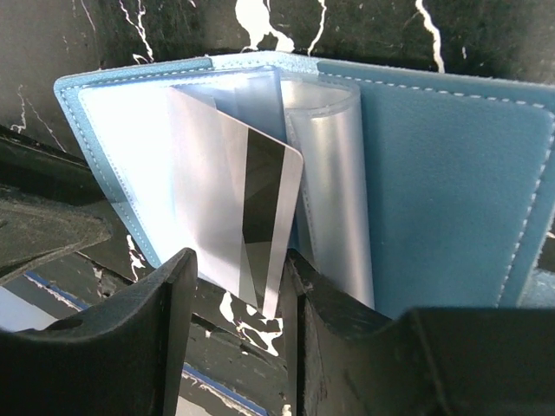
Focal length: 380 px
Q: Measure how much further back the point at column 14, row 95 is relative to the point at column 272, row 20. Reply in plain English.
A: Around 72 millimetres deeper.
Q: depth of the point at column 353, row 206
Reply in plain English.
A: About 114 millimetres.
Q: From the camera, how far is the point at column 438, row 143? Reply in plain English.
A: 103 millimetres or so.
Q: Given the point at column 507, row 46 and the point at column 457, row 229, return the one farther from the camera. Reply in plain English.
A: It's the point at column 457, row 229.
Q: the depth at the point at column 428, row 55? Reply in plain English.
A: Maybe 100 millimetres.
